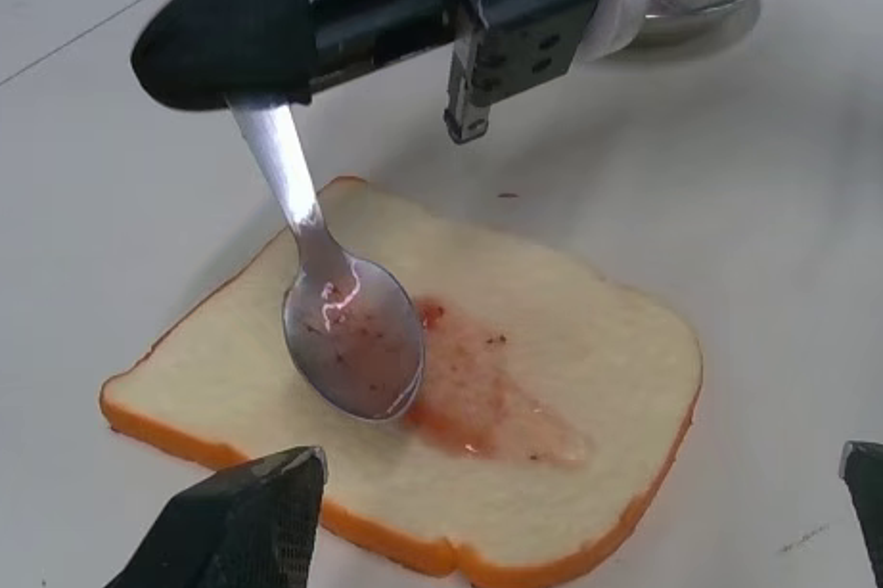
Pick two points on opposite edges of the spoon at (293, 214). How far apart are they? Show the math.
Physical size ≈ 8.3 cm
Edges: (236, 99), (394, 416)
Size in the image = √((394 − 236)² + (416 − 99)²) = 354 px
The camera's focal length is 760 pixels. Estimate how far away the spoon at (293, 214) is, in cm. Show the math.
Distance = focal length × physical size / size in the image = 760 × 8.3 / 354 = 17.8 cm
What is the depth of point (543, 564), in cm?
17.8
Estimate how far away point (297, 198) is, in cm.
17.9
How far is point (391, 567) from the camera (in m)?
0.188
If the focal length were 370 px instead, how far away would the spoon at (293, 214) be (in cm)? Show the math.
Distance = focal length × physical size / size in the image = 370 × 8.3 / 354 = 8.7 cm
